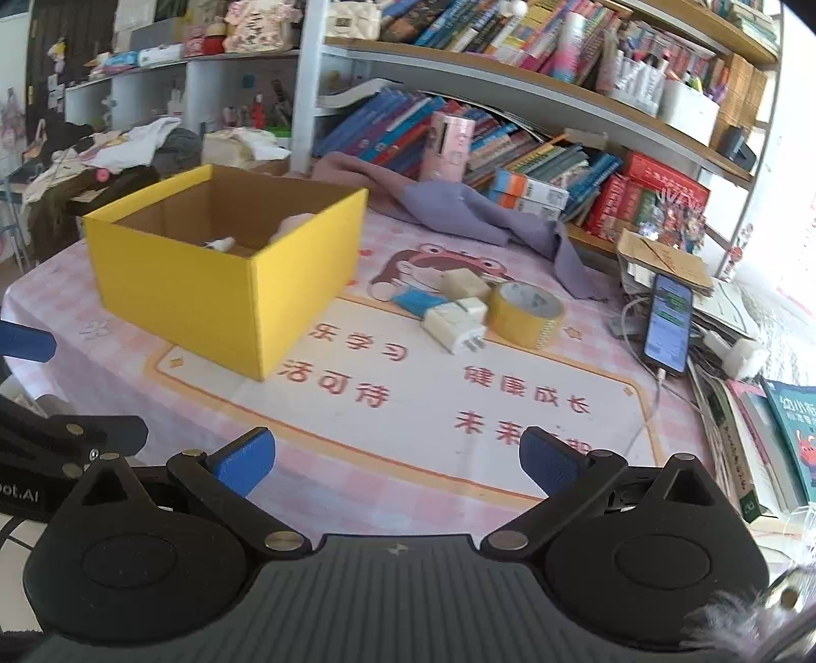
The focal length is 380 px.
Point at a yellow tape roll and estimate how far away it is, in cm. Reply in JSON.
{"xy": [525, 314], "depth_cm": 40.5}
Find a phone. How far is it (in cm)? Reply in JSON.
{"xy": [669, 319], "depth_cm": 44.7}
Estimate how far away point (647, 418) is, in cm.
35.9
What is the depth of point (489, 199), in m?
0.698
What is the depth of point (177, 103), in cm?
83.2
